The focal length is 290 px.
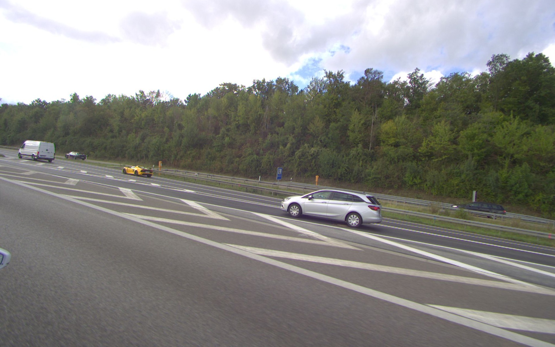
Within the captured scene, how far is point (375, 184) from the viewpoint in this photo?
41.6m

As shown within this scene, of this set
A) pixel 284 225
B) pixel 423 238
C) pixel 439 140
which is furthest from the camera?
pixel 439 140

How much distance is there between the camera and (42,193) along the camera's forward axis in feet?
33.4

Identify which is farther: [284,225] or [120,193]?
[120,193]

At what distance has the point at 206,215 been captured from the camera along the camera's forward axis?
10258 millimetres

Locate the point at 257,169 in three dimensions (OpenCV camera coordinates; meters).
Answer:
(-3.69, -1.89, 49.08)

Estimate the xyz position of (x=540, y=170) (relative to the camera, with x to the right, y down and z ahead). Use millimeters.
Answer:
(33706, -1351, 36780)

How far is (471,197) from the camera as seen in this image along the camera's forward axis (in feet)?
120

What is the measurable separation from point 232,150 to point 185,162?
33.2 feet

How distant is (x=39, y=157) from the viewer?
121 feet

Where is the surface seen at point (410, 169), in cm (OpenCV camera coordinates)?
(1841, -157, 3992)

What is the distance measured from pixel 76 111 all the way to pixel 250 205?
8277 centimetres

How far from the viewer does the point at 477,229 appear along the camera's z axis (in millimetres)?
22153

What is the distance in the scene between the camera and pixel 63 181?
50.2 ft

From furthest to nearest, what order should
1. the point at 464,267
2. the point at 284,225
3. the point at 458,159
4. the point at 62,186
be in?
the point at 458,159 > the point at 62,186 > the point at 284,225 > the point at 464,267

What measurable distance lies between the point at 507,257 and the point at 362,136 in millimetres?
39944

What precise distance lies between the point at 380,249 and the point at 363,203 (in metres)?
3.87

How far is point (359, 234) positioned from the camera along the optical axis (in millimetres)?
10386

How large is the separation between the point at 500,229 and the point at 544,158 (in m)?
26.1

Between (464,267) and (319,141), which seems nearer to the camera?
(464,267)

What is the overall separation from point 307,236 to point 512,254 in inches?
298

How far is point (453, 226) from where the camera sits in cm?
2083
